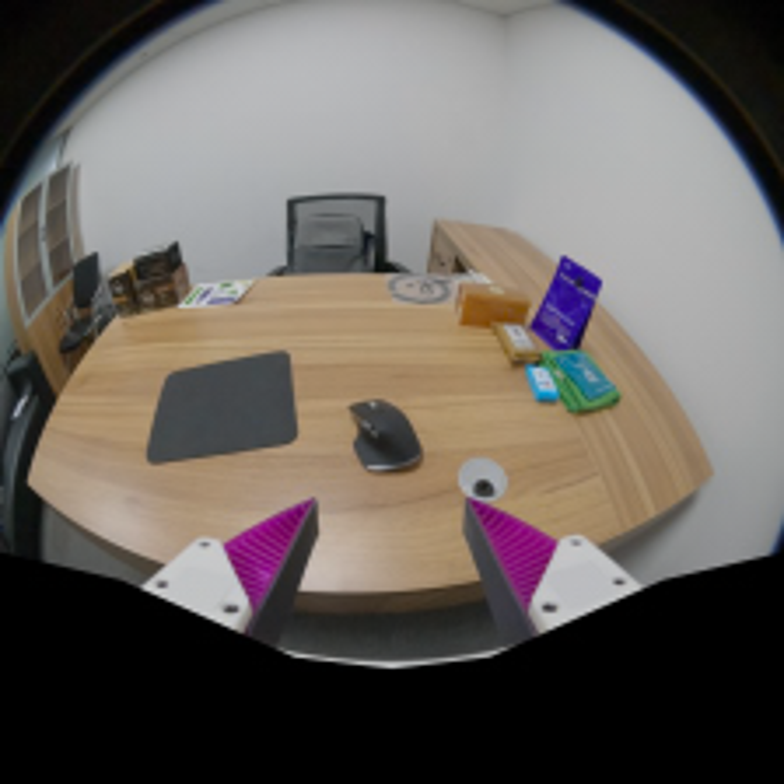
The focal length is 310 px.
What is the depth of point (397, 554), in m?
0.306
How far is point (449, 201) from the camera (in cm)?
157.8
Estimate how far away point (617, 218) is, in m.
0.690
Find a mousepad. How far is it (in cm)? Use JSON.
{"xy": [243, 404], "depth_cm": 44.0}
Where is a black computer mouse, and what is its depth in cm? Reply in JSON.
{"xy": [386, 439], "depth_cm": 37.3}
